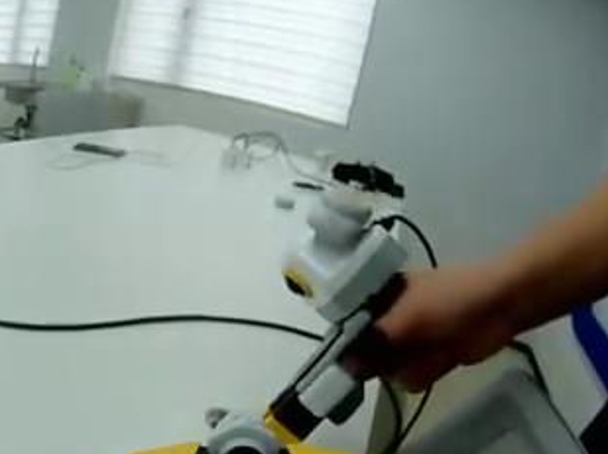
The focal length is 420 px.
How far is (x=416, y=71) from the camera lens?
224.1 centimetres

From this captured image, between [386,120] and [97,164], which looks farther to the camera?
[386,120]

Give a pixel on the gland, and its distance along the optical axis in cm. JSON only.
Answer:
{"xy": [241, 451], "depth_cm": 10.9}

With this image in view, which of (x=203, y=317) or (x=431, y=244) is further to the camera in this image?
(x=431, y=244)

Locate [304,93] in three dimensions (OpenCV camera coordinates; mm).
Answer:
(17, -823, 2472)

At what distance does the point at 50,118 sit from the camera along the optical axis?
4.653 feet

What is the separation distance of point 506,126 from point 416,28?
29.79 inches

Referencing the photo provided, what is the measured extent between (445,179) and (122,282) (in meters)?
2.137

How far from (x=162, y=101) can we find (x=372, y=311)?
276.7 centimetres

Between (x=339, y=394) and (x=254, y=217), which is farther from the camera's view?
(x=254, y=217)

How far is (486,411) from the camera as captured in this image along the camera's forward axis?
0.944ft

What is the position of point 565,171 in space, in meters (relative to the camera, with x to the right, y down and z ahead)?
(1.577, -0.354, 2.121)

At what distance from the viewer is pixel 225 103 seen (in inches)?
101.15

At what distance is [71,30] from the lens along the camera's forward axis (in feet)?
8.890

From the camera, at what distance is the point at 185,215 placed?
0.861 m

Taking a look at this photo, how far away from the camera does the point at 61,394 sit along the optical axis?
0.314 m

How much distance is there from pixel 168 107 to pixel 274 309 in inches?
96.41

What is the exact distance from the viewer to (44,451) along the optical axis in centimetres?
24.9
